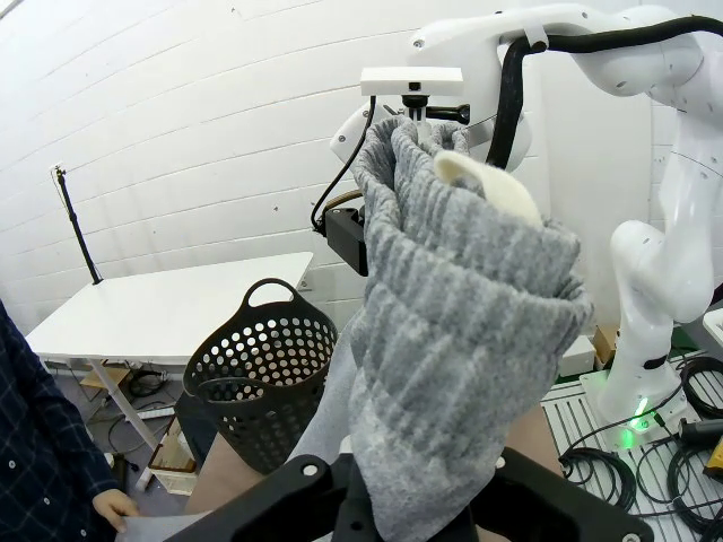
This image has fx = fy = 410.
### how far the spot at [638, 256] from the gathered waistband at [452, 326]
The straight-line distance between the spot at [638, 256] and the gathered waistband at [452, 326] is 66 cm.

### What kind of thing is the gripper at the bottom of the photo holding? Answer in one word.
Clothing

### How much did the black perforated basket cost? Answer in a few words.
Can't tell from the photo.

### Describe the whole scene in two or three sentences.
A gripper holds up a piece of grey fabric with a gathered, ribbed band in front of a white brick wall. Behind it are a black perforated basket, a white table and a white robot arm, with black cables coiled at the right. Part of a person in a dark checked shirt is visible at the left edge.

